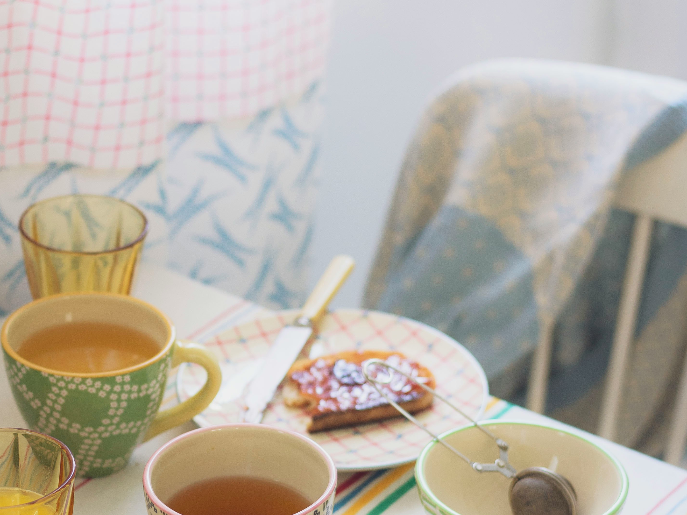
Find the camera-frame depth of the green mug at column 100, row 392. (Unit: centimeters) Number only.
103.9

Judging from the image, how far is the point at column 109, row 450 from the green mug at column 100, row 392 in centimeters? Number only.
5.2

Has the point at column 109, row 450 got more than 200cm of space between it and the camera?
Nope

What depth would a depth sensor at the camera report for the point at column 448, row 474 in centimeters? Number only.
103.4

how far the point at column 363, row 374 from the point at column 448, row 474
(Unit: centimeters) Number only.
13.7

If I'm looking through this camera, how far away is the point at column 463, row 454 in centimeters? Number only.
104.2

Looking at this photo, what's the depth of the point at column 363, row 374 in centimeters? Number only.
115.5

